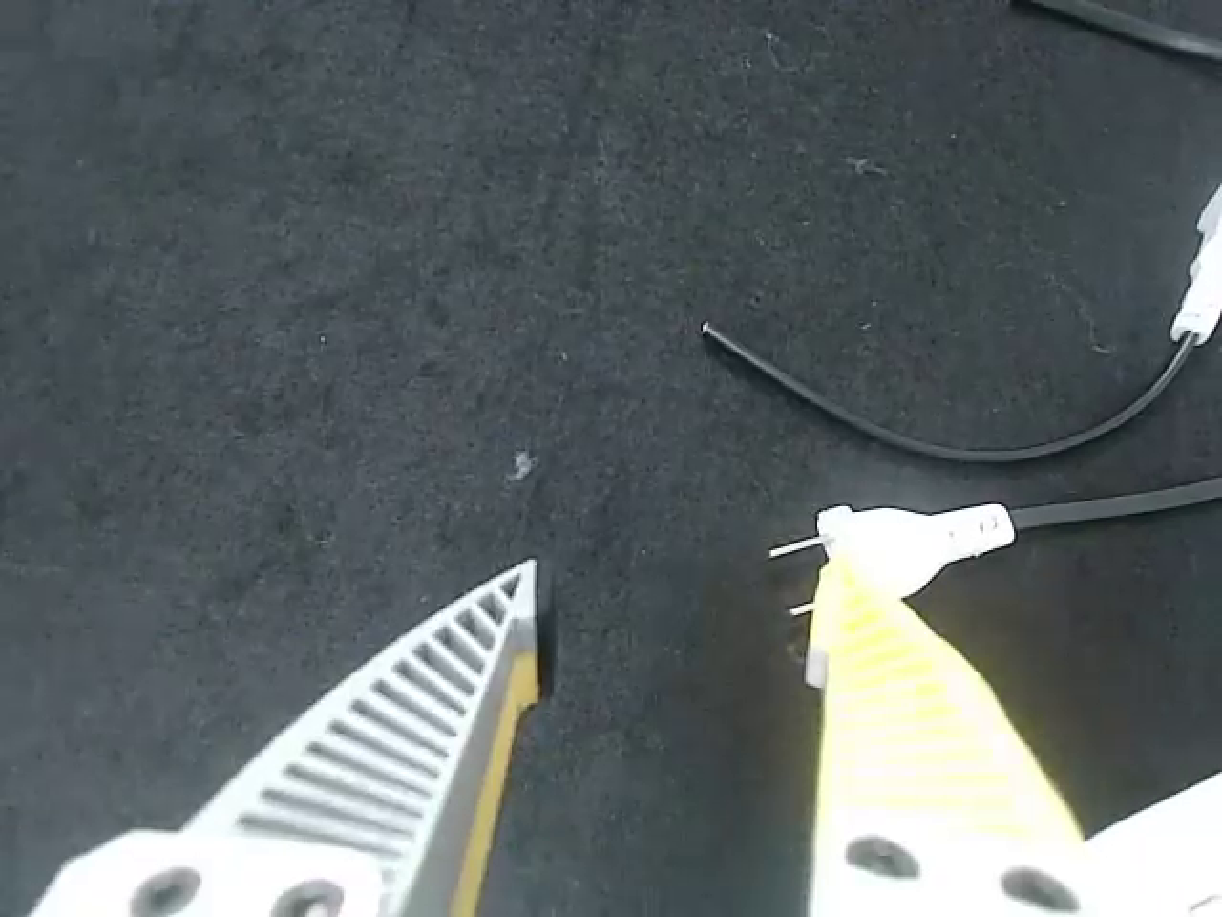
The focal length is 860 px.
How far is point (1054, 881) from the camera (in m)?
0.070
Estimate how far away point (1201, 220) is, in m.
0.208
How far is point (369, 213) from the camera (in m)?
0.211
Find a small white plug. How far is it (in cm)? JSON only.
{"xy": [898, 549], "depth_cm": 17.8}
